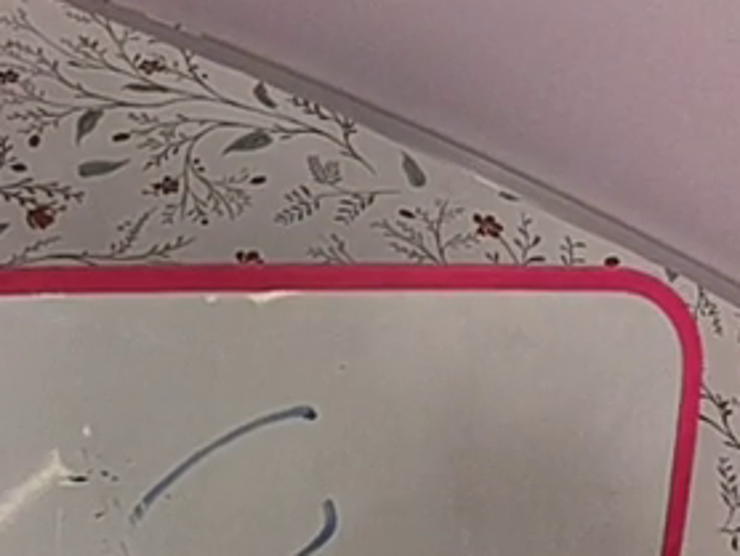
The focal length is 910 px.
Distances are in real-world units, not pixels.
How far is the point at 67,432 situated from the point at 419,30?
41.5cm

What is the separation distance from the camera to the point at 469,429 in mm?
209

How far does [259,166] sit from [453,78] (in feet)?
0.444

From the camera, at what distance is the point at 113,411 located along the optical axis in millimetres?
191

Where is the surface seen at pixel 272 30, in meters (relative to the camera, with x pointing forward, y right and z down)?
(0.592, -0.064, -0.166)

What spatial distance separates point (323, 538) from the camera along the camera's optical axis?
203 millimetres

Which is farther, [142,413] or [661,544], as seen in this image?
[661,544]

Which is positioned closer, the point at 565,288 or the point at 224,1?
the point at 565,288

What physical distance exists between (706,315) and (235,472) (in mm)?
407

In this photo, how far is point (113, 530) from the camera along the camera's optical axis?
7.59 inches

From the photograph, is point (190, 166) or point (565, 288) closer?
point (565, 288)

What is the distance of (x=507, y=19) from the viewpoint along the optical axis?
51.8cm

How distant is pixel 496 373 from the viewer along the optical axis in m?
0.210

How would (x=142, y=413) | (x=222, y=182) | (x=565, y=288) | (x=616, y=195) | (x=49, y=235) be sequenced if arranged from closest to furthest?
(x=142, y=413) → (x=565, y=288) → (x=49, y=235) → (x=222, y=182) → (x=616, y=195)

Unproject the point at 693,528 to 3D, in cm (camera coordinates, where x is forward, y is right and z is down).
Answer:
(43.1, 16.6, 12.5)

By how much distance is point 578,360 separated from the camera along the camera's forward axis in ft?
0.705

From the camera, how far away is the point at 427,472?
0.206 metres

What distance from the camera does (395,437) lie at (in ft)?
0.671

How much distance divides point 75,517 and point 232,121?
15.31 inches

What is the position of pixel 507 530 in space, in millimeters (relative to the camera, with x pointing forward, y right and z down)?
(217, 34, 62)

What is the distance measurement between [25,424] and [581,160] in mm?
440

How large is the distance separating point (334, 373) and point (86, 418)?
0.183 ft

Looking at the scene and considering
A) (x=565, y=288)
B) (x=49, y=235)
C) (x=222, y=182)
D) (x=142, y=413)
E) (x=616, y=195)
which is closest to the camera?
(x=142, y=413)
